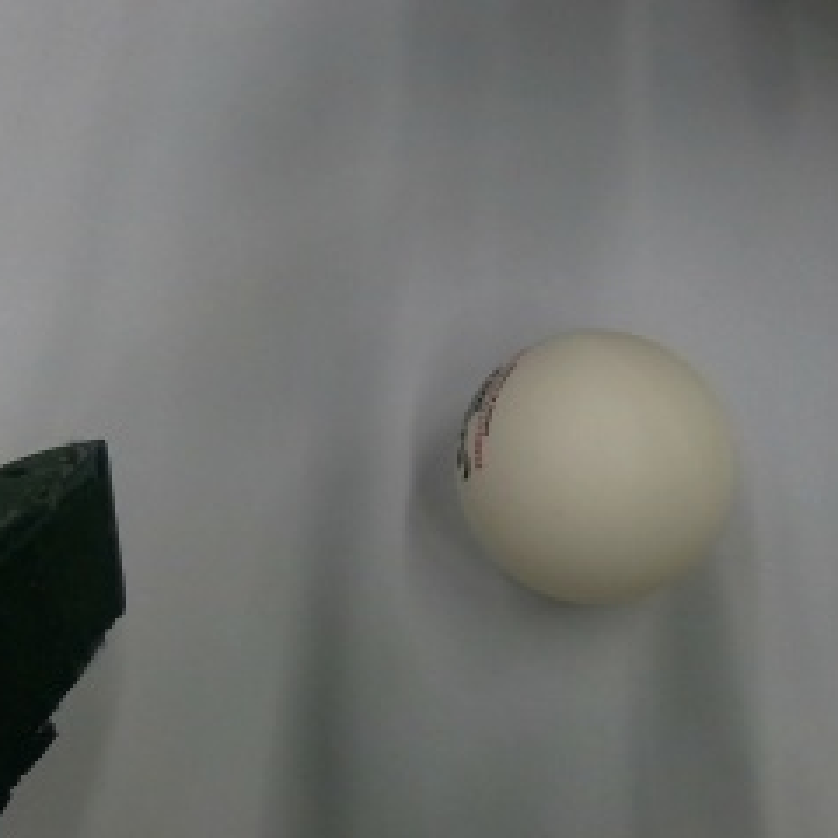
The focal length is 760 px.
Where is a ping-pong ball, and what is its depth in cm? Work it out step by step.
Location: (591, 466)
Endpoints: (455, 467), (734, 467)
Size in the image = 734 - 455 = 279 px
Physical size ~ 3.8 cm
Distance from the camera = focal length * physical size / size in the image = 760 * 3.8 / 279 = 10.4 cm
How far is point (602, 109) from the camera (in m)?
0.16
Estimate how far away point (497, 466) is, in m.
0.10
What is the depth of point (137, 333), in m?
0.15
